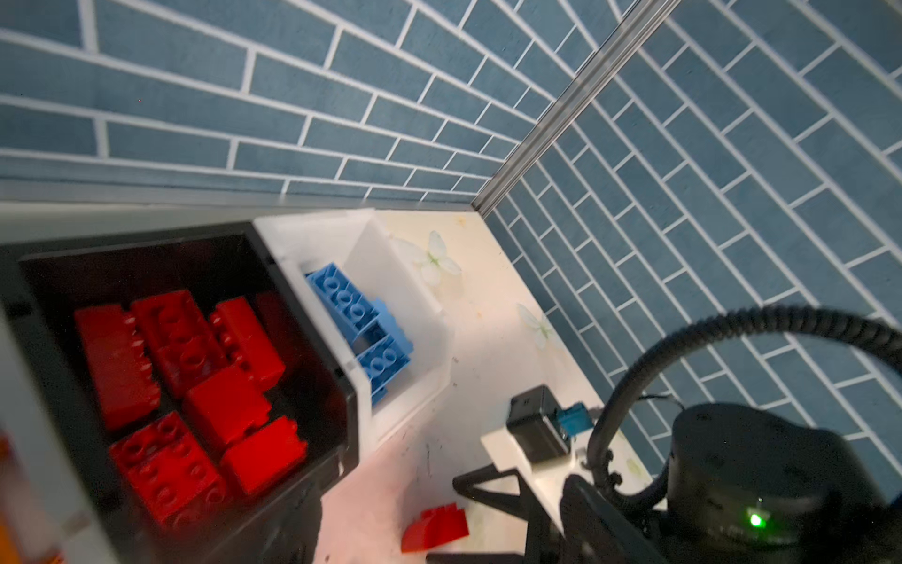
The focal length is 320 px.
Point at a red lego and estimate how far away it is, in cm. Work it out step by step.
Position in the image: (435, 529)
Opposite edges: (402, 537), (466, 519)
Span in the image = √((466 − 402)² + (537 − 519)²) = 66 px
Real span ≈ 5.3 cm
Distance = focal length × real span ÷ span in the image = 320 × 5.3 ÷ 66 = 25.7 cm
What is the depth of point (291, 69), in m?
0.279
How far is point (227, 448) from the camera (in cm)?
19.7
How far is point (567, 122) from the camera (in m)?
0.572
